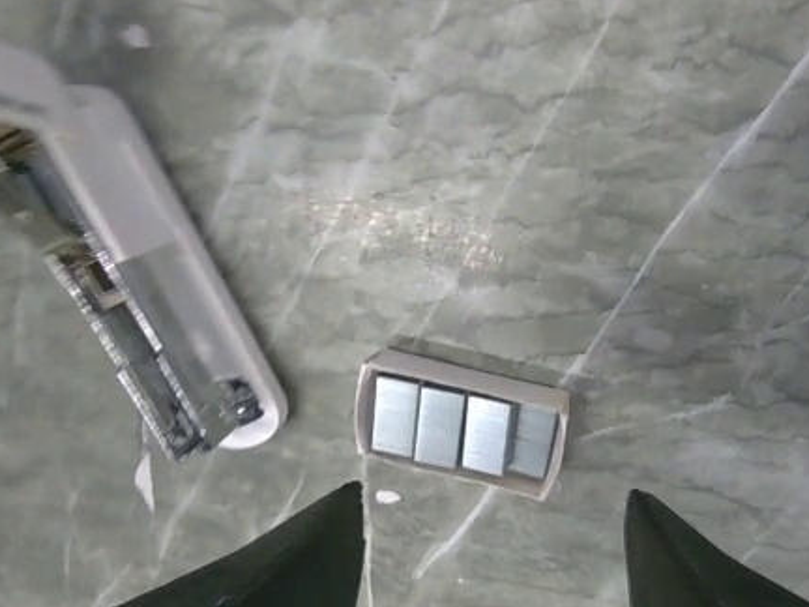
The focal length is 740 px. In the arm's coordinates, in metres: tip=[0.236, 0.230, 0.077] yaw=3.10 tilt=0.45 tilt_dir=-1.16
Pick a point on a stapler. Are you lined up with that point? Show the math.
Stapler: at (57, 156)
Where the gripper would land: (549, 373)
Error right in the image ≈ -0.112 m
Error up in the image ≈ 0.059 m
Image right, in the arm's axes = (cos(yaw), sin(yaw)) = (cos(3.10), sin(3.10)) = (-0.999, 0.042)
Image up, in the arm's axes = (-sin(yaw), cos(yaw)) = (-0.042, -0.999)
Move = error right × image right + error up × image up = -0.112 × (-0.999, 0.042) + 0.059 × (-0.042, -0.999) = (0.109, -0.064) m
Target = tip + move = (0.236, 0.230) + (0.109, -0.064) = (0.345, 0.166) m
Length of the move = √(0.109² + (-0.064)²) = 0.126 m
Lined up (within 0.02 m)? 0.126 ≥ 0.02, so no
